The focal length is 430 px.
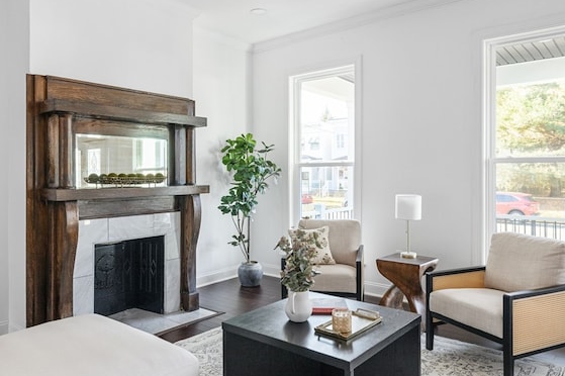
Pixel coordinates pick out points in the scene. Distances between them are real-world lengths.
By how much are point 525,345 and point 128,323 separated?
3.03m

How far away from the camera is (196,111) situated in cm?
501

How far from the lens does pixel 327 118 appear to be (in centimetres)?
524

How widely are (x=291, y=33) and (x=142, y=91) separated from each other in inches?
84.9

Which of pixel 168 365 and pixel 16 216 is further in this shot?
pixel 16 216

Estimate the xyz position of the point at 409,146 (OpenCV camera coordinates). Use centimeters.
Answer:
(129, -43, 443)

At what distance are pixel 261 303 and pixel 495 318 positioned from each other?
7.52 feet

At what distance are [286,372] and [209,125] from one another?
130 inches

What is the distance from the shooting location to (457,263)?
4.14 m

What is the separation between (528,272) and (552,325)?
15.8 inches

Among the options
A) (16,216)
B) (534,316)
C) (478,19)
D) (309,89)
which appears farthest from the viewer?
(309,89)

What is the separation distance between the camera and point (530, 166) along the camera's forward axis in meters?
3.91

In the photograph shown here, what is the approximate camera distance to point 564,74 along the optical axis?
3.76m

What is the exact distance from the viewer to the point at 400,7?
4434 millimetres

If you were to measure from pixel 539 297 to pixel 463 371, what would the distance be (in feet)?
2.22

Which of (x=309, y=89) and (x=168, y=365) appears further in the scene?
(x=309, y=89)

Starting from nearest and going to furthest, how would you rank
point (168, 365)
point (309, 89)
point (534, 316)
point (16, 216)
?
point (168, 365), point (534, 316), point (16, 216), point (309, 89)

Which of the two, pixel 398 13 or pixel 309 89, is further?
pixel 309 89

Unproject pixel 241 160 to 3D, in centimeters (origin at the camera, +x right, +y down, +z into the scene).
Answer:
(-48, -32, 497)

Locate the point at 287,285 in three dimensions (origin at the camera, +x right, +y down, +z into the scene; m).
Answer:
(0.03, 0.56, 2.50)

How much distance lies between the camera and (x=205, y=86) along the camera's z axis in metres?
5.13

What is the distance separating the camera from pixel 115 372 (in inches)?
70.8

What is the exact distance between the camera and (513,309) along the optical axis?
266 centimetres
